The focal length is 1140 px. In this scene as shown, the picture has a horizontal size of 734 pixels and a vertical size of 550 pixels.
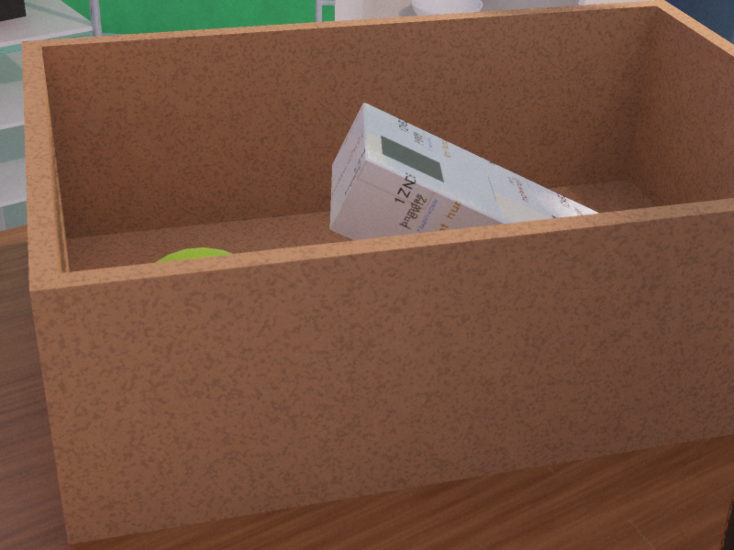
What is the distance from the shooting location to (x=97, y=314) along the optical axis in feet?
1.338

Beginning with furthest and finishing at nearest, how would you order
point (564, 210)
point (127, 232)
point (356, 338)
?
point (127, 232)
point (564, 210)
point (356, 338)

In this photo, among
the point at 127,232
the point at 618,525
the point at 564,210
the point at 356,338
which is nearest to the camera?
the point at 356,338

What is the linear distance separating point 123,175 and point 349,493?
0.262m

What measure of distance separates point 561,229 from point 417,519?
13.5cm

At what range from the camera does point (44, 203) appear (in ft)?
1.483

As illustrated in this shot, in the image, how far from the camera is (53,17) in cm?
182.4

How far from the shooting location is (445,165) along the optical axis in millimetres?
535

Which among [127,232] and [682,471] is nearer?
[682,471]

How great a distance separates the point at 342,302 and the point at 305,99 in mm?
254

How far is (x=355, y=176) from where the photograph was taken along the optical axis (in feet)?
1.620

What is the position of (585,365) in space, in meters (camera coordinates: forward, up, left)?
(0.482, -0.038, -0.093)

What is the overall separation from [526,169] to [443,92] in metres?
0.082

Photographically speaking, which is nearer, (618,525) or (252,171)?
(618,525)

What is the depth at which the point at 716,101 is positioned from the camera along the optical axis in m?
0.637

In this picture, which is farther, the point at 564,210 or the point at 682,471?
the point at 564,210

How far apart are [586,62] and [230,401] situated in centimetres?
36.2

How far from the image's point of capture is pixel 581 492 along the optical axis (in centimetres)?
49.2

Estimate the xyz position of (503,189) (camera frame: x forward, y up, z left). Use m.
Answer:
(0.546, 0.041, -0.065)

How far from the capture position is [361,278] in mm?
430

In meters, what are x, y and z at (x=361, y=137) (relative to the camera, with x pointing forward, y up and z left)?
(0.523, 0.063, 0.002)

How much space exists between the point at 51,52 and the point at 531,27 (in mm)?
275

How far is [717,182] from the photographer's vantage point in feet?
2.117
